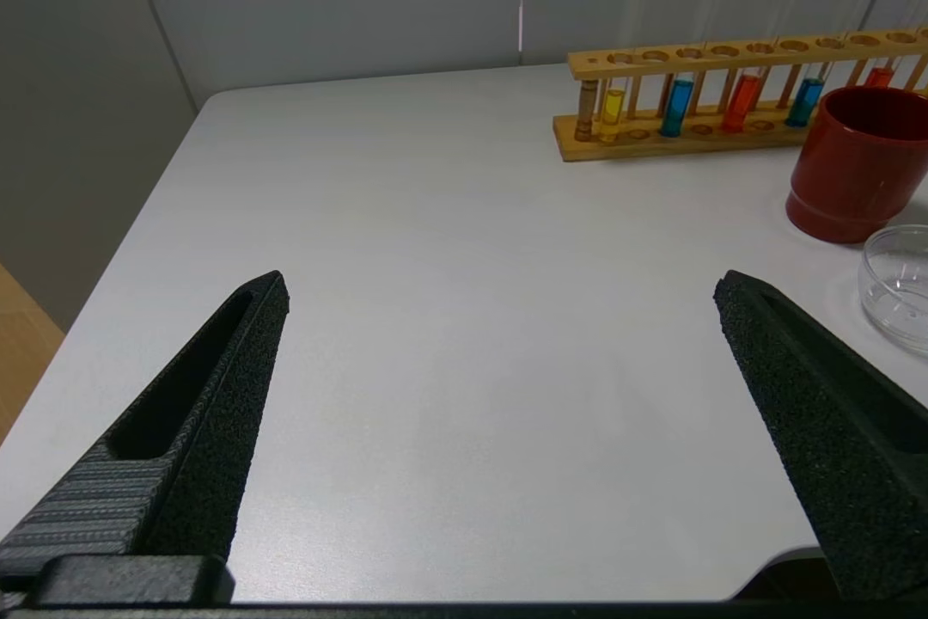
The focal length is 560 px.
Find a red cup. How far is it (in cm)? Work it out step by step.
Location: (840, 192)
Edges: (840, 242), (898, 89)
Apparent size = sqrt((898 - 840)^2 + (242 - 89)^2) = 164 px
Actual size: about 11.3 cm
Depth = focal length * actual size / apparent size = 560 * 11.3 / 164 = 38.6 cm
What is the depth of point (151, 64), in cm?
65.9
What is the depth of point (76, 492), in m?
0.07
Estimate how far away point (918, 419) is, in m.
0.08
